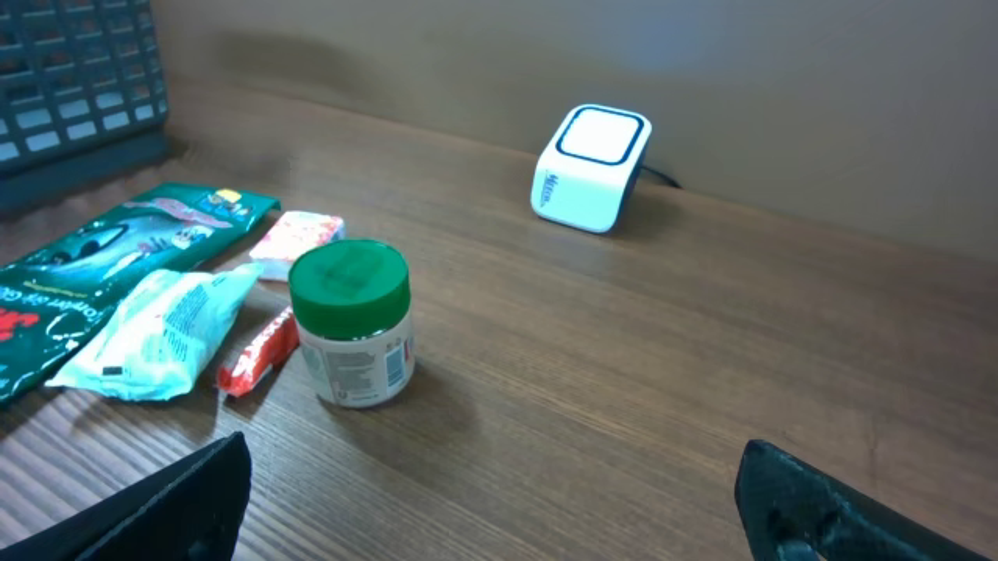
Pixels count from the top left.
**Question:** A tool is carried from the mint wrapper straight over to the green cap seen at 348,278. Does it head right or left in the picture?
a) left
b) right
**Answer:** b) right

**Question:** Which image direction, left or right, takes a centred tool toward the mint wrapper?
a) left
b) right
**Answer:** a) left

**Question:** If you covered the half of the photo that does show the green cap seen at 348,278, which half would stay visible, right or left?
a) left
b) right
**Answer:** b) right

